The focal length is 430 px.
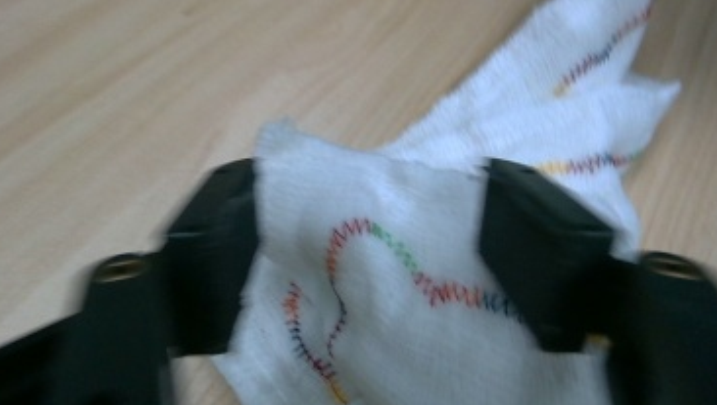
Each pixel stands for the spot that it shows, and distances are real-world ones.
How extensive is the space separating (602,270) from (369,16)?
0.181 m

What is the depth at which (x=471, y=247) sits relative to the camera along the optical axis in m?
0.104

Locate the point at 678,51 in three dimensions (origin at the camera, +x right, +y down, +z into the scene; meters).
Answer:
(0.166, -0.078, 0.225)

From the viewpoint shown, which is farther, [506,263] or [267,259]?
[267,259]

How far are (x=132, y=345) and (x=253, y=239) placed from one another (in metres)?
0.040

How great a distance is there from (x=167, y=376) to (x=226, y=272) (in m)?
0.025

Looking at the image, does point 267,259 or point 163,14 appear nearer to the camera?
point 267,259

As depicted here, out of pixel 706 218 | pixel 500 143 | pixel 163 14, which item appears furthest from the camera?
pixel 163 14

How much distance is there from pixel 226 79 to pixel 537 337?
165 mm

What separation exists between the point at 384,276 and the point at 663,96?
14.7 centimetres

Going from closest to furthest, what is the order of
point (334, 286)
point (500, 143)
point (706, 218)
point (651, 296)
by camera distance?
point (651, 296), point (334, 286), point (500, 143), point (706, 218)

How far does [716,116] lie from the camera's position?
20.7 centimetres

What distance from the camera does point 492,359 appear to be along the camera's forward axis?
0.318 ft

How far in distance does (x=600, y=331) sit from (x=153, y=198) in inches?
5.89

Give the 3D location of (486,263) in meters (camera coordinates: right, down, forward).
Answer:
(0.029, 0.014, 0.097)

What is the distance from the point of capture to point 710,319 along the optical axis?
6.0 centimetres

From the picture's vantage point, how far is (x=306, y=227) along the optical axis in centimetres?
11.7

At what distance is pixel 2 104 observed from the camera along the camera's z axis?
0.173 metres

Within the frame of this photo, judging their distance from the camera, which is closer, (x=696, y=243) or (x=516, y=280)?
(x=516, y=280)

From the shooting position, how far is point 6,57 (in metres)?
0.184

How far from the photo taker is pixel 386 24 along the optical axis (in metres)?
0.215

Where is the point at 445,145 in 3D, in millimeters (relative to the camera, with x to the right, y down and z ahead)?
(32, -21, 157)

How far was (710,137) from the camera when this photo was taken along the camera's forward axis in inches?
7.89
